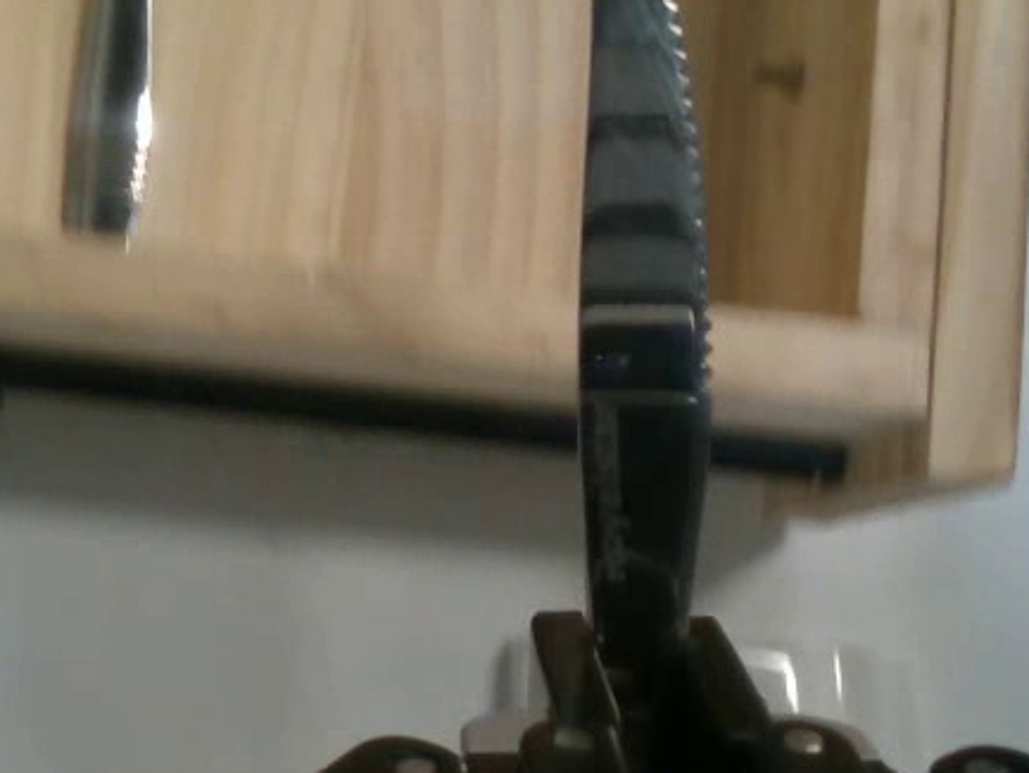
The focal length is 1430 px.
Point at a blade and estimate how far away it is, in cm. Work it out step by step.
Location: (642, 346)
Edge pixels: (583, 290), (704, 290)
Apparent span = 704 - 583 = 121 px
True span ~ 1.4 cm
Distance = focal length * true span / apparent span = 1430 * 1.4 / 121 = 16.5 cm
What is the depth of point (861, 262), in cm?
28.1
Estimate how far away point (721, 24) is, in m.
0.376
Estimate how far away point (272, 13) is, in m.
0.373
